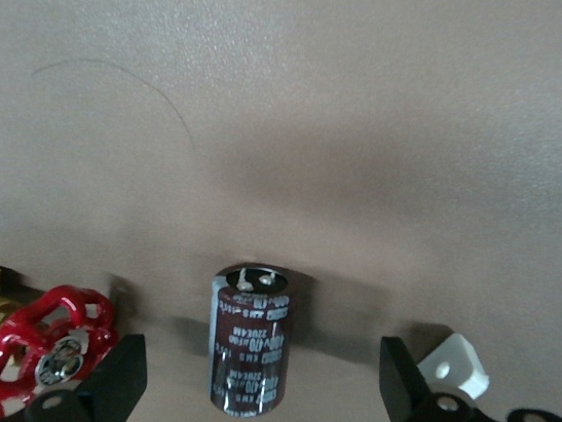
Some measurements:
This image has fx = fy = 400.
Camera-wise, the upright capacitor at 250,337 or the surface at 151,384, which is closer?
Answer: Pretty sure it's the upright capacitor at 250,337.
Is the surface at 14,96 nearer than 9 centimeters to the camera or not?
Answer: No
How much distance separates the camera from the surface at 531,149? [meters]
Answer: Roughly 0.131 meters from the viewpoint.
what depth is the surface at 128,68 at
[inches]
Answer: Approximately 5.5 inches.
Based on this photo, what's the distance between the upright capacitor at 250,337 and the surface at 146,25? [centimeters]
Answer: The distance is about 11.1 centimeters.
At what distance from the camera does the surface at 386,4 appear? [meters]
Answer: Looks like 0.125 meters.
